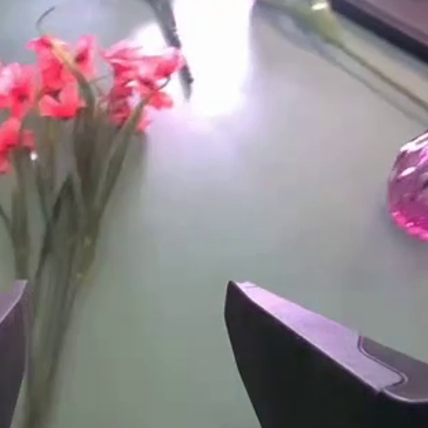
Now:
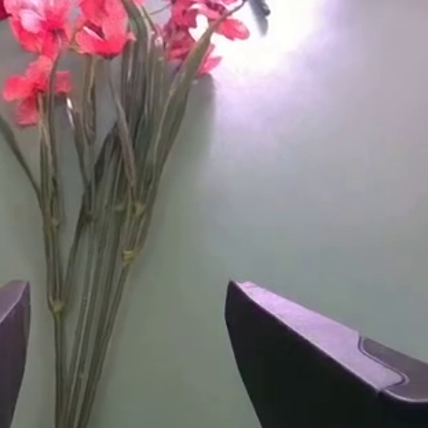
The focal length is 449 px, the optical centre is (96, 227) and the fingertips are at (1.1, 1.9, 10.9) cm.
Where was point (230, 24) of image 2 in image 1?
[159, 96]
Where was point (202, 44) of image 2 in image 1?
[137, 112]
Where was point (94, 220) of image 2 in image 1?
[53, 251]
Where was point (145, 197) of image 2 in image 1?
[91, 233]
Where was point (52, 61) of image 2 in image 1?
[20, 121]
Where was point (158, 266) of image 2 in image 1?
[105, 286]
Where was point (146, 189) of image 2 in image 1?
[92, 226]
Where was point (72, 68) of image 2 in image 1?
[35, 127]
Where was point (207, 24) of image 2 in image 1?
[140, 97]
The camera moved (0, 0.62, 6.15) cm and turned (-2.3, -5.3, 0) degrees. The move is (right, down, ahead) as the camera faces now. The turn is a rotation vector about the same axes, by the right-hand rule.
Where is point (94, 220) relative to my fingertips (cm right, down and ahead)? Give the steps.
Match in image 1: (53, 251)
Lens distortion: small
With the camera's turn undone = (53, 251) rotated by (2.3, 5.3, 0) degrees = (95, 233)
Shift in y = 233 - 220 = 13 px
Pixels from centre = 233 - 227 = 6 px
Depth = (focal length * move down - pixels from centre * move ahead) / shift = (449 * 0.62 - 6 * 6.15) / 13 = (278.38 - 36.9) / 13 = 241.48 / 13 = 18.6 cm
Right of the camera = (x - centre x) * depth / focal length = (94 - 96) * 18.6 / 449 = -0.1 cm
Down from the camera = (y - centre y) * depth / focal length = (220 - 227) * 18.6 / 449 = -0.3 cm
From the fingertips = (right, down, depth) - fingertips = (-0.1, -0.3, 18.6) - (1.1, 1.9, 10.9) = (-1.2, -2.2, 7.7) cm
Between the fingers? no
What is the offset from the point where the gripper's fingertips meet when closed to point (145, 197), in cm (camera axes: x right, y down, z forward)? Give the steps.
Match in image 1: (91, 233)
Lens distortion: small
With the camera's turn undone = (91, 233) rotated by (2.3, 5.3, 0) degrees = (133, 215)
Shift in y = 215 - 197 = 18 px
Pixels from centre = 215 - 227 = -12 px
Depth = (focal length * move down - pixels from centre * move ahead) / shift = (449 * 0.62 - (-12) * 6.15) / 18 = (278.38 - (-73.8)) / 18 = 352.18 / 18 = 19.6 cm
Right of the camera = (x - centre x) * depth / focal length = (145 - 96) * 19.6 / 449 = 2.1 cm
Down from the camera = (y - centre y) * depth / focal length = (197 - 227) * 19.6 / 449 = -1.3 cm
From the fingertips = (right, down, depth) - fingertips = (2.1, -1.3, 19.6) - (1.1, 1.9, 10.9) = (1.0, -3.2, 8.7) cm
Between the fingers? no
